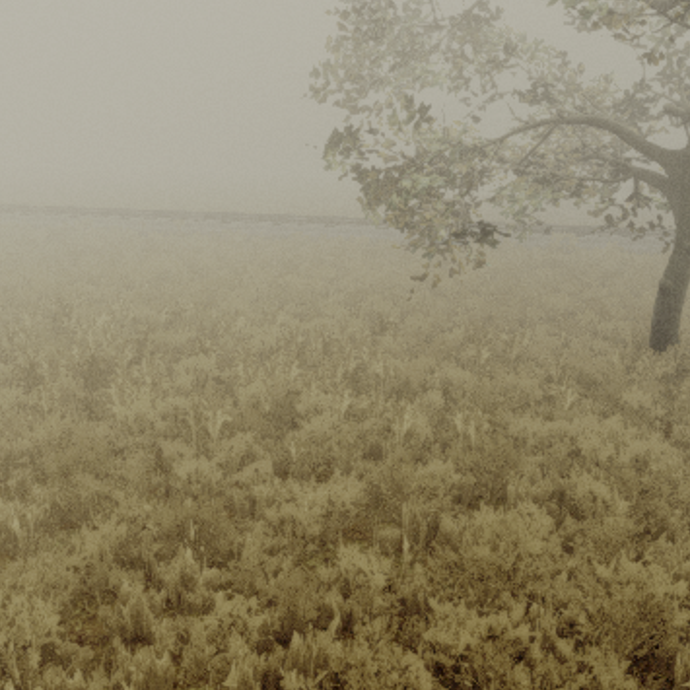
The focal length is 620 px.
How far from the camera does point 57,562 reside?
536 cm

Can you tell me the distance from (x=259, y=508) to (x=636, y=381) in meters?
6.02

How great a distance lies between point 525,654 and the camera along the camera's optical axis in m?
5.21

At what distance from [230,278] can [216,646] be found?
10.9 meters

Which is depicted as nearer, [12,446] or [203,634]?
[203,634]

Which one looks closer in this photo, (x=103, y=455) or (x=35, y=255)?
(x=103, y=455)

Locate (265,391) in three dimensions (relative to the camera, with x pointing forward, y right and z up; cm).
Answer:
(839, -109, -57)

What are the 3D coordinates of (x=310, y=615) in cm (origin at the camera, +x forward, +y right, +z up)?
(498, -29, -196)

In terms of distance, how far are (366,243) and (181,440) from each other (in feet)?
51.8

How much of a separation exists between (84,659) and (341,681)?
5.76 ft

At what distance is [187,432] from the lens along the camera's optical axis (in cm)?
772

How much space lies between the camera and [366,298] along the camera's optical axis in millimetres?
14857

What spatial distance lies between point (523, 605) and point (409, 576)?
37.9 inches

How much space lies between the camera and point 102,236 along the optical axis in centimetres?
2224

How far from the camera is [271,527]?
597 centimetres

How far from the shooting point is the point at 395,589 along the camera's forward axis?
18.1ft

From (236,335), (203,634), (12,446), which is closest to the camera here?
(203,634)

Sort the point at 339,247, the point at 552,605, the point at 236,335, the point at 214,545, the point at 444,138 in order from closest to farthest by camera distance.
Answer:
the point at 552,605 < the point at 214,545 < the point at 236,335 < the point at 444,138 < the point at 339,247

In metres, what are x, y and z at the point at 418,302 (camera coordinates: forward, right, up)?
(14.41, 1.63, 1.07)

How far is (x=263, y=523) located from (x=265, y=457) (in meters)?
1.11

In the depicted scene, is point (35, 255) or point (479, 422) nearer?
point (479, 422)

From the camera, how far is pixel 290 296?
560 inches
